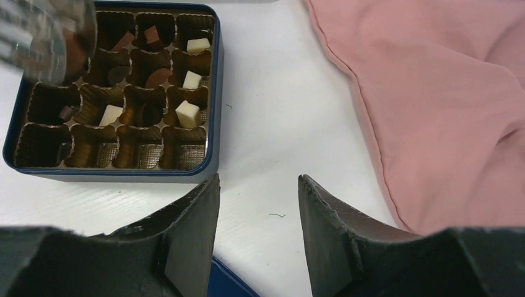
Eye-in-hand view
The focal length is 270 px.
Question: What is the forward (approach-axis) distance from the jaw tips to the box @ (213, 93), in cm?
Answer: 12.4

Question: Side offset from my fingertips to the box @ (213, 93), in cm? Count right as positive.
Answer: -4.4

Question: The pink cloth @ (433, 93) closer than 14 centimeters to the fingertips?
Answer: no

